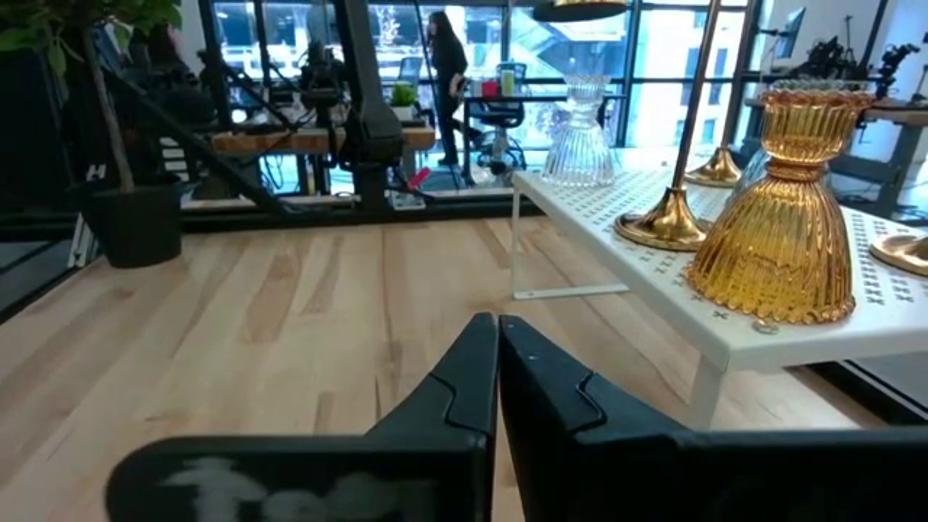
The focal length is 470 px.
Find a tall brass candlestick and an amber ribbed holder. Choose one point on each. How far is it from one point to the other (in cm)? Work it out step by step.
Tall brass candlestick: pixel (669, 229), depth ≈ 27.5 cm
Amber ribbed holder: pixel (772, 263), depth ≈ 19.6 cm
Offset across the image ≈ 2.1 cm
Depth offset = 27.5 − 19.6 = 7.9 cm
Total distance = √(offset across the image² + depth offset²) = √(2.1² + 7.9²) = 8.2 cm
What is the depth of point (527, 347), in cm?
8.5
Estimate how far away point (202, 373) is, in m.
0.386
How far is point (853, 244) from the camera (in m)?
0.281
